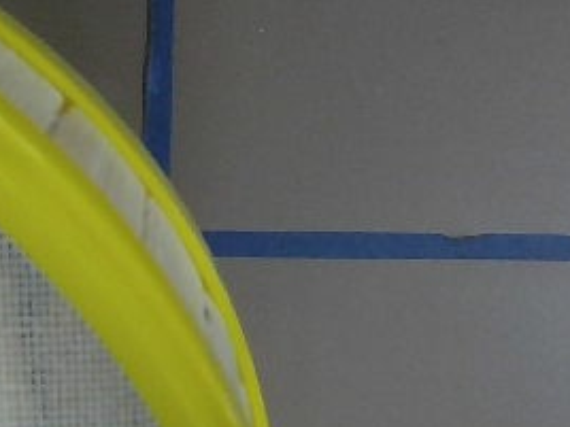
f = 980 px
The surface at (26, 100) closer than the surface at (124, 66)? Answer: Yes.
The surface at (513, 81) closer than the surface at (79, 366)? Answer: No.
The surface at (7, 306) closer than the surface at (449, 139)? Answer: Yes.
Depth to the surface at (313, 330), please. In centimetres, please. Tell me briefly. Answer: Around 36.9 cm.
What distance separates the surface at (313, 330) from the surface at (7, 306), in centimetres? Tell me briefly. Answer: Approximately 23.6 cm.
